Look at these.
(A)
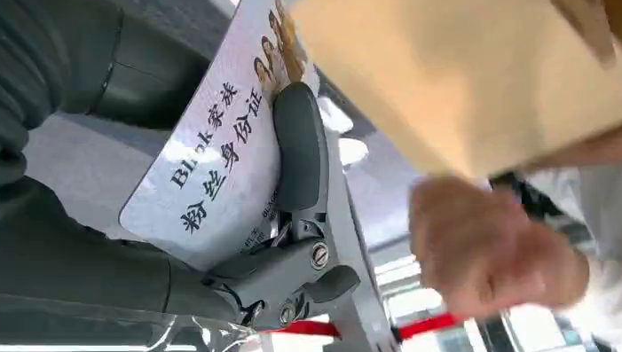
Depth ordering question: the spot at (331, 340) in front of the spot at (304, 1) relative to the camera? No
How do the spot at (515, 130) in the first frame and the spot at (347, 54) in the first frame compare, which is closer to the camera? The spot at (347, 54) in the first frame
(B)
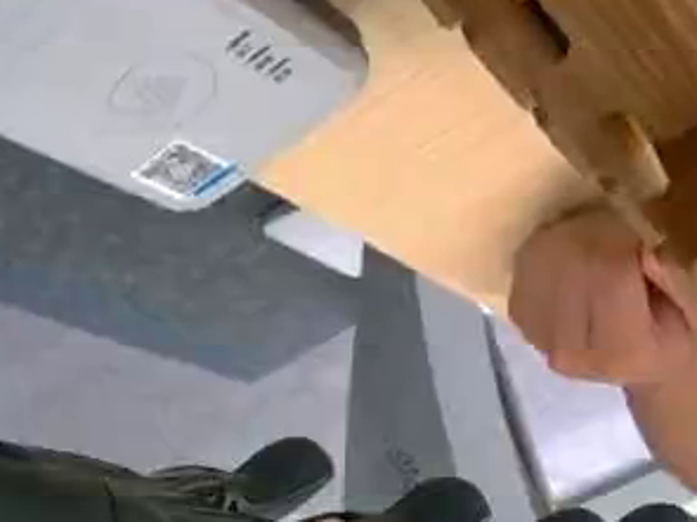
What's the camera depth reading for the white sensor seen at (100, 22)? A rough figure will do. About 278 mm
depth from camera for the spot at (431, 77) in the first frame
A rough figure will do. About 357 mm
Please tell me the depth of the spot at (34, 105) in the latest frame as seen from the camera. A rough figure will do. About 299 mm
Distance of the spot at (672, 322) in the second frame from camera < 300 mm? No
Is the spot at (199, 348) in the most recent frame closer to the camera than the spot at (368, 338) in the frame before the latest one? No
